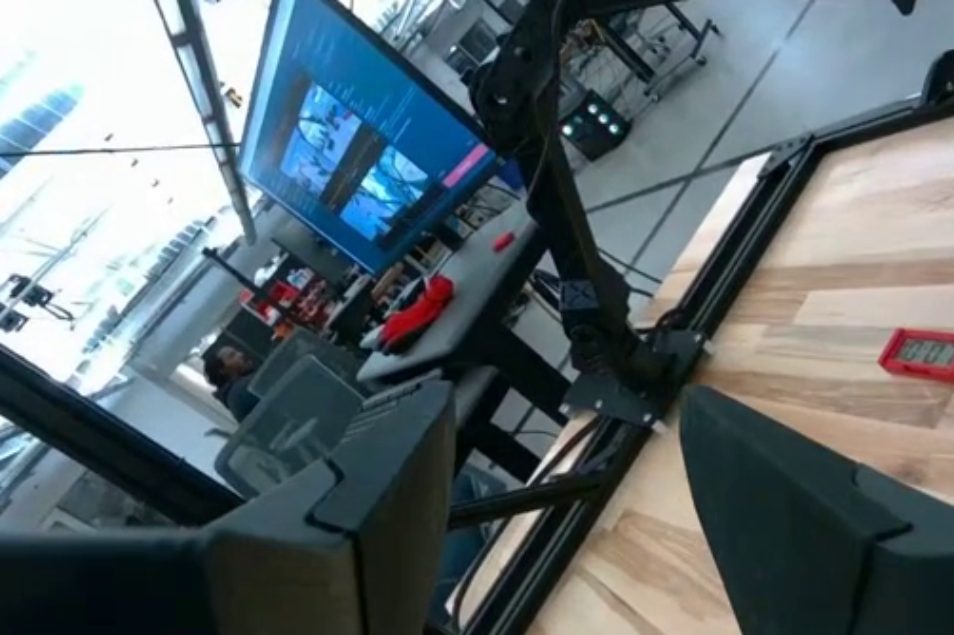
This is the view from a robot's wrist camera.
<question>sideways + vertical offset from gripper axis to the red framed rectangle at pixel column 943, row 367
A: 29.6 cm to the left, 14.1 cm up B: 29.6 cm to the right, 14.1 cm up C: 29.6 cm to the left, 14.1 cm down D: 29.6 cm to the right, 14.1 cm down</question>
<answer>D</answer>
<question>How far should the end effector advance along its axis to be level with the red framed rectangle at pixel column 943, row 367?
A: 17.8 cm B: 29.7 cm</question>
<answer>B</answer>
